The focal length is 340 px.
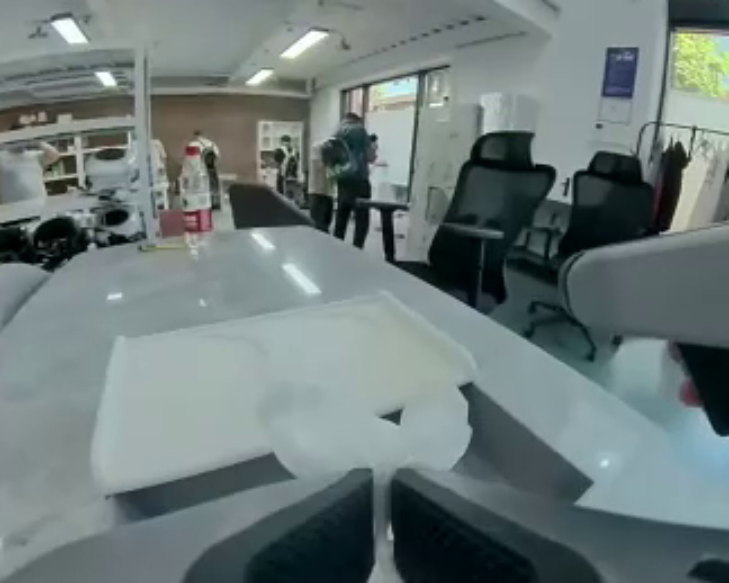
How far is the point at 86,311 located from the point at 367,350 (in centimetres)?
45.5

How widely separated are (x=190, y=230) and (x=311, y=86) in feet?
18.843

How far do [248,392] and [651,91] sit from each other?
3387mm

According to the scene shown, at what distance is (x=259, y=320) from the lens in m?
0.285

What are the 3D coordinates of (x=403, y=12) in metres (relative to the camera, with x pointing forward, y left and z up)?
(3.118, -0.402, 3.060)

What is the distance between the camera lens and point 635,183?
1.683 metres

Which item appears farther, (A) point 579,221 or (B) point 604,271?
(A) point 579,221

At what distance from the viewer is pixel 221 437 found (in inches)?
6.68

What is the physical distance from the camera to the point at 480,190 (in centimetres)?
142.7

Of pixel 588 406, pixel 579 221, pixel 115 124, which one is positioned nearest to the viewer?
pixel 588 406

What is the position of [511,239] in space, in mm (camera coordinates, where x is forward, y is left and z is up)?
(1250, -573, 206)

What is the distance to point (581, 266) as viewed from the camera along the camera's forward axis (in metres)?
0.095

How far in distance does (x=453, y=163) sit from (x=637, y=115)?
5.952 ft

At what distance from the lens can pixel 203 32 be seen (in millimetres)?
3432

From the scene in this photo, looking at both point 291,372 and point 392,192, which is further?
point 392,192

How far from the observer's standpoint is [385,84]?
4.671 metres

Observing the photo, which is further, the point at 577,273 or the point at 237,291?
the point at 237,291

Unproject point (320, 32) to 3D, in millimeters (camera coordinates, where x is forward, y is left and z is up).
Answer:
(3150, 486, 2777)

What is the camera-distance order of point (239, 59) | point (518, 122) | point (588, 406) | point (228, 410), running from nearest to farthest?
1. point (228, 410)
2. point (588, 406)
3. point (518, 122)
4. point (239, 59)

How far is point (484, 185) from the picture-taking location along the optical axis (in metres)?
1.408

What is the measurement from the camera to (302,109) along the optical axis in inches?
211.52

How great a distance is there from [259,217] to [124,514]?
1.219 meters

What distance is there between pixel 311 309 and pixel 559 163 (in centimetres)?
335.6
